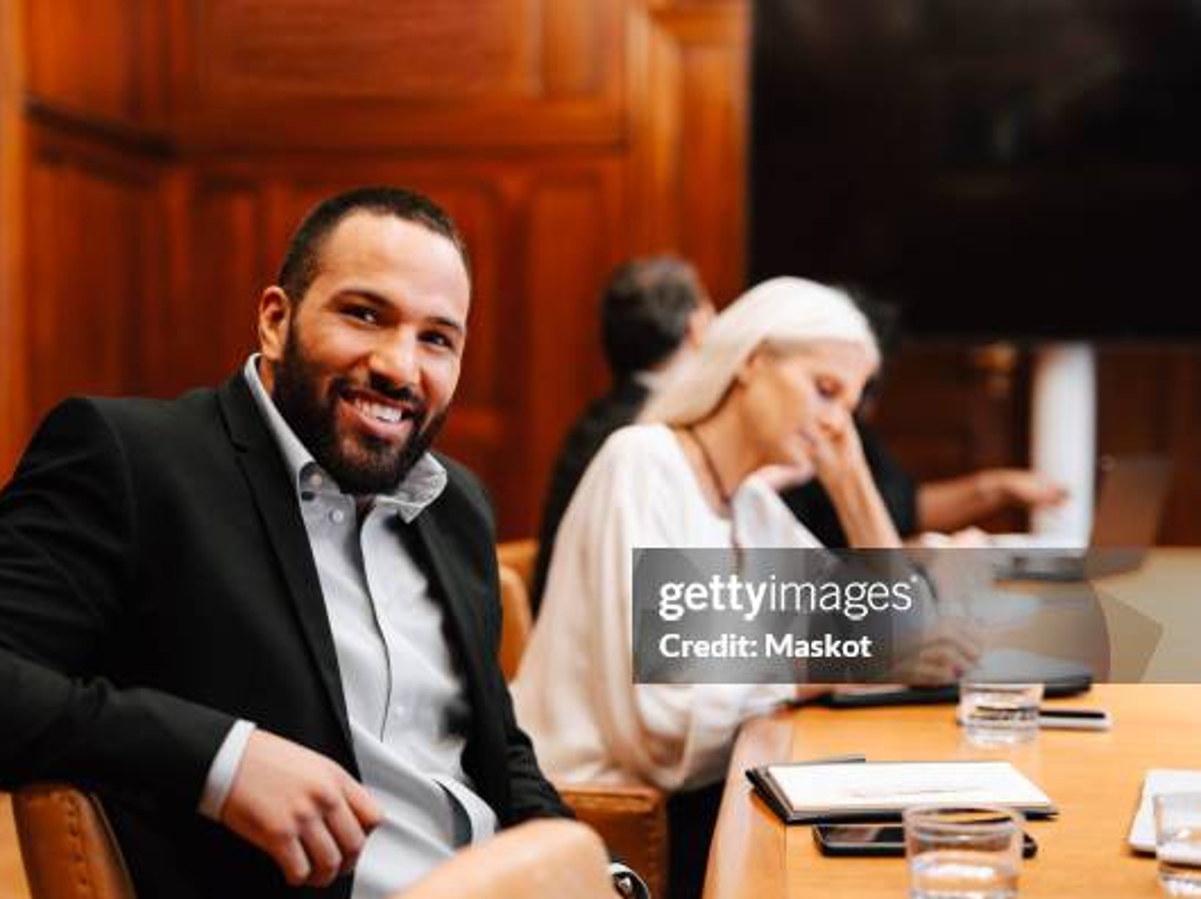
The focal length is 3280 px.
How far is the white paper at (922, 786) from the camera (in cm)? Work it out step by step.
Edges: (774, 789), (1038, 786)
Actual span across the line of sight: about 20.9 cm
Span in pixels = sqrt((1038 - 774)^2 + (789 - 786)^2) = 264 px
Distance = focal length * actual span / span in pixels = 3280 * 20.9 / 264 = 259.7 cm
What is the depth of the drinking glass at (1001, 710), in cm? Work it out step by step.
Edges: (957, 714), (1040, 714)
Actual span across the line of sight: about 7.3 cm
Span in pixels = 1040 - 957 = 83 px
Distance = focal length * actual span / span in pixels = 3280 * 7.3 / 83 = 288.5 cm
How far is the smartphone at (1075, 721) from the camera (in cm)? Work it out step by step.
Edges: (1039, 718), (1111, 721)
Actual span across the line of sight: about 6.5 cm
Span in pixels = sqrt((1111 - 1039)^2 + (721 - 718)^2) = 72 px
Distance = focal length * actual span / span in pixels = 3280 * 6.5 / 72 = 296.1 cm
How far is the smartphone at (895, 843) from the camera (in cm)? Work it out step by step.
Edges: (815, 840), (1036, 840)
Actual span across the line of sight: about 16.5 cm
Span in pixels = 1036 - 815 = 221 px
Distance = focal length * actual span / span in pixels = 3280 * 16.5 / 221 = 244.9 cm
